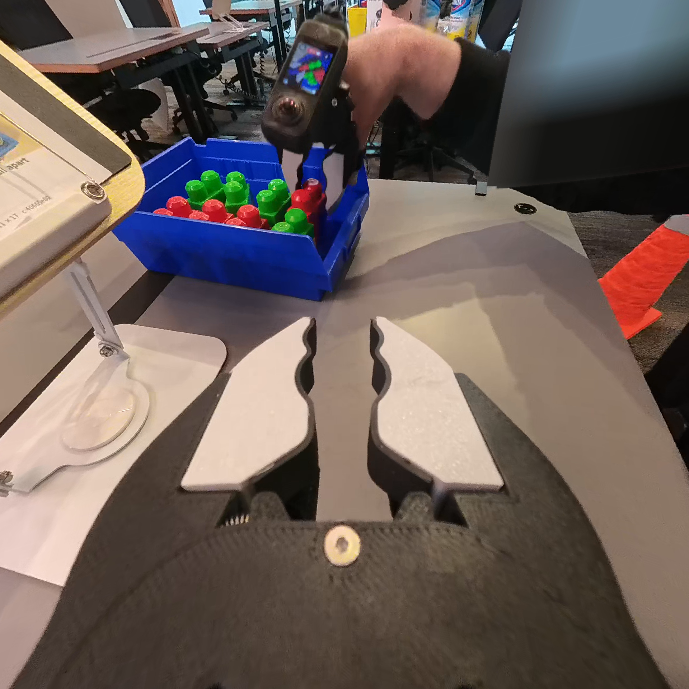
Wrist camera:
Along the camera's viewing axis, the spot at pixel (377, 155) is 2.395 metres out.
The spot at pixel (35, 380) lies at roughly 0.311 metres from the camera.
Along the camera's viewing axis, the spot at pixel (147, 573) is 0.049 metres out.
